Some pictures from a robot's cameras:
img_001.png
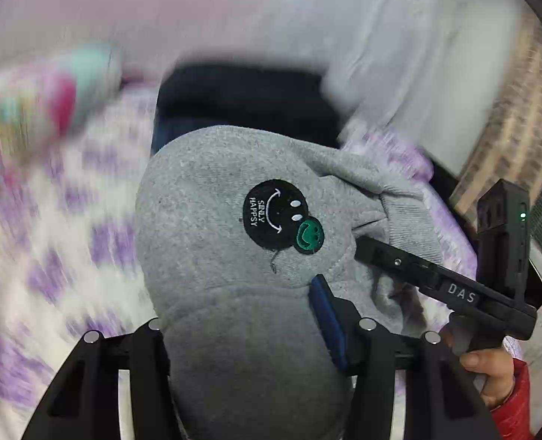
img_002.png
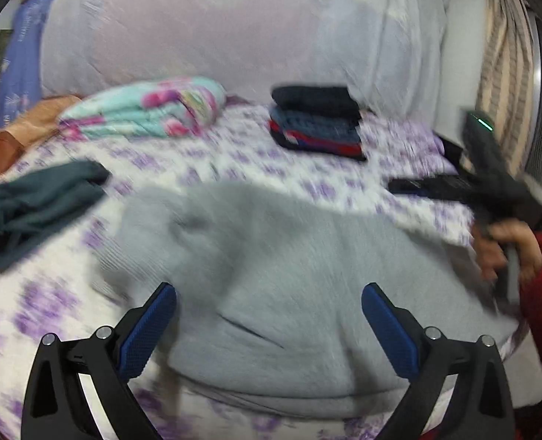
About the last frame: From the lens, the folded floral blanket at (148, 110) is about 16.8 inches away.
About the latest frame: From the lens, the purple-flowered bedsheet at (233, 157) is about 16.4 inches away.
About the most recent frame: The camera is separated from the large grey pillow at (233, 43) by 25.9 inches.
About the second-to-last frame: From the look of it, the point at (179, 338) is 2.7 inches from the camera.
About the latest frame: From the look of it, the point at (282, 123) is 20.1 inches from the camera.
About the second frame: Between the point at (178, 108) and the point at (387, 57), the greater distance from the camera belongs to the point at (387, 57).
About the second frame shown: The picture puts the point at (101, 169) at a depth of 10.1 inches.
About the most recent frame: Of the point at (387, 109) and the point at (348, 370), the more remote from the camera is the point at (387, 109).
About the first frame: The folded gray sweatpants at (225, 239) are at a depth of 3.7 inches.
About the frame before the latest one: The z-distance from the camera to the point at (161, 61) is 16.1 inches.
